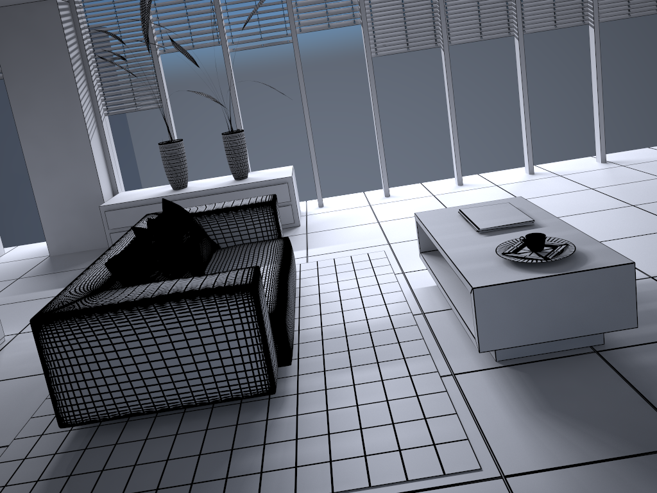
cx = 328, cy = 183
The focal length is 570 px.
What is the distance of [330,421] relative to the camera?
7.07 ft

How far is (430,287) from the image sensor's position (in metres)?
3.24

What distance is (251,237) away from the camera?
359 cm

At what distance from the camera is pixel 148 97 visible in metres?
5.37

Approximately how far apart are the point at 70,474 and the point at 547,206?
367cm

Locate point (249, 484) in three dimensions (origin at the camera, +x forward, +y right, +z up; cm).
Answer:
(188, -26, -100)

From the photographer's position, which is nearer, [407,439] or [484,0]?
[407,439]

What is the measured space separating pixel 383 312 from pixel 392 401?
81cm

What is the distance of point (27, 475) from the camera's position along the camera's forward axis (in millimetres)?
2106

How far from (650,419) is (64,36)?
16.1 feet

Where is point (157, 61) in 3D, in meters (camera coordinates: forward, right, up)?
(5.19, -1.57, 1.12)

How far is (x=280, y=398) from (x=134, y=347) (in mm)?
632

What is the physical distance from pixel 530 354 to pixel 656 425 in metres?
0.57

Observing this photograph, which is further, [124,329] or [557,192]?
[557,192]

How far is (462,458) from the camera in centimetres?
186

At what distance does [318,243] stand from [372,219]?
0.64 metres

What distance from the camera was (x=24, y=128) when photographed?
16.4ft

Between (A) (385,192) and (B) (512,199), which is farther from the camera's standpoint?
(A) (385,192)

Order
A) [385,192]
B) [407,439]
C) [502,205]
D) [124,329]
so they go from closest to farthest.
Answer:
[407,439] → [124,329] → [502,205] → [385,192]

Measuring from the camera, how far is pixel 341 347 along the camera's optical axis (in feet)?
8.88

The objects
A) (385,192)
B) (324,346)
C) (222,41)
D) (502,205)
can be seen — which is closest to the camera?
(324,346)

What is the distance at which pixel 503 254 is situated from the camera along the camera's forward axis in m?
2.44

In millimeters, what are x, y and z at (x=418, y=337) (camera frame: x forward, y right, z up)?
(2692, 426, -732)
